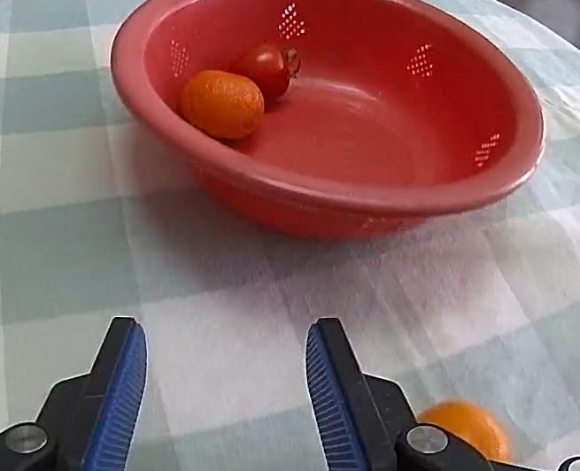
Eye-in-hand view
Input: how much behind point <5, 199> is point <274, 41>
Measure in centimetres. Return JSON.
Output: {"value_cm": 8.7}
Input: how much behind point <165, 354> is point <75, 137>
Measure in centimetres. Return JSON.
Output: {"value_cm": 6.0}
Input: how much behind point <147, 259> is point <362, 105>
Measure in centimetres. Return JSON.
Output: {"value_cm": 9.4}
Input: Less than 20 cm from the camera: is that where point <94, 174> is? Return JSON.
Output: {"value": false}
